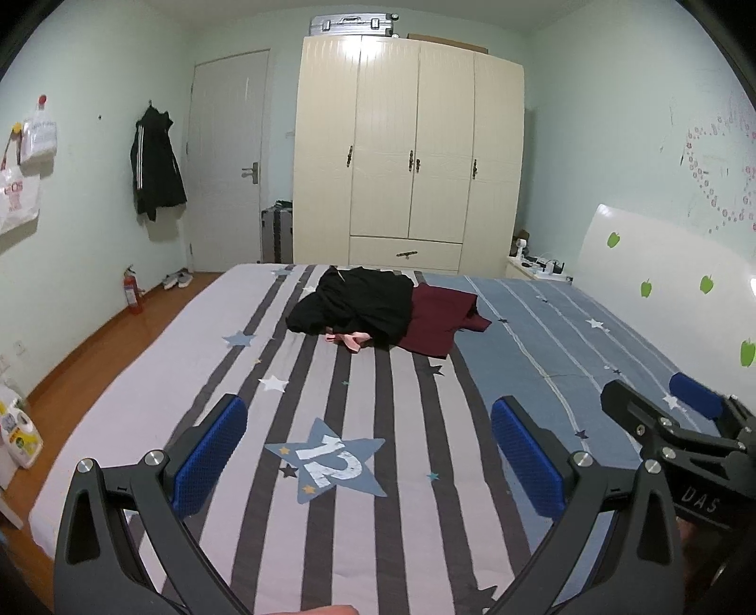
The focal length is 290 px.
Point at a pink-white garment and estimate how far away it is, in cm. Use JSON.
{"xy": [353, 340], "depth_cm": 75.7}
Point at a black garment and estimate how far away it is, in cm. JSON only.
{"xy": [371, 302], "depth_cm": 78.5}
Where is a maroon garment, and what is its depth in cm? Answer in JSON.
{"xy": [439, 310], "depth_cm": 91.4}
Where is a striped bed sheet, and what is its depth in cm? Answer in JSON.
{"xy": [431, 524], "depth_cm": 34.1}
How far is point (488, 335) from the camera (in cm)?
87.6
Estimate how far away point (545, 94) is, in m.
1.61
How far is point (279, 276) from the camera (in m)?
1.22
